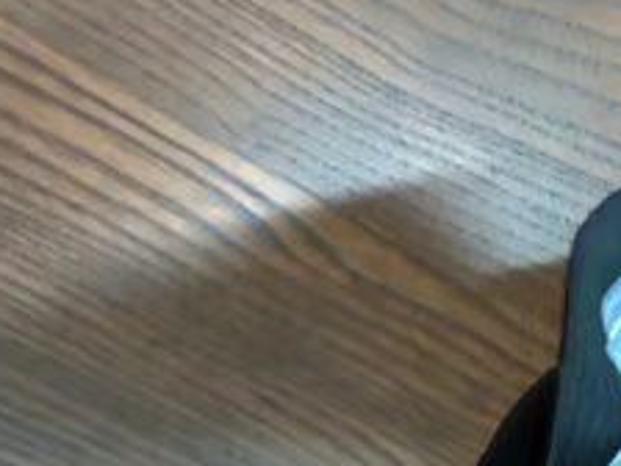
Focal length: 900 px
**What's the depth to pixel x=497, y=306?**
10.6 inches

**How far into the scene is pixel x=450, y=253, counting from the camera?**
10.5 inches

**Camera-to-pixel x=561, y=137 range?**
10.8 inches

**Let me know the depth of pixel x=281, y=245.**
10.2 inches

